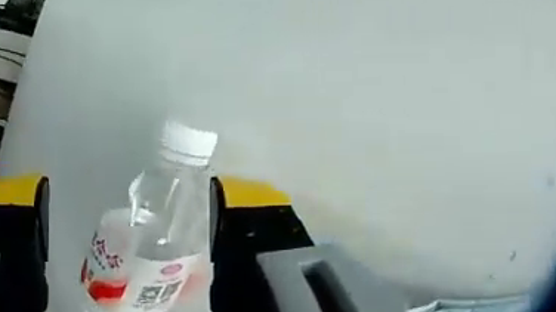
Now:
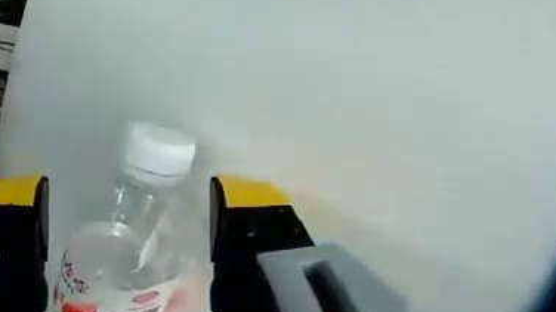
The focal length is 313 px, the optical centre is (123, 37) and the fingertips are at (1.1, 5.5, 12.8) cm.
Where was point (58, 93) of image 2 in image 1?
[73, 101]
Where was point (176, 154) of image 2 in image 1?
[204, 138]
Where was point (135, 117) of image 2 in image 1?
[145, 126]
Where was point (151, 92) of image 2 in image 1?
[160, 104]
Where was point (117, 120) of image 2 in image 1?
[126, 131]
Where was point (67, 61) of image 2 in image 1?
[83, 71]
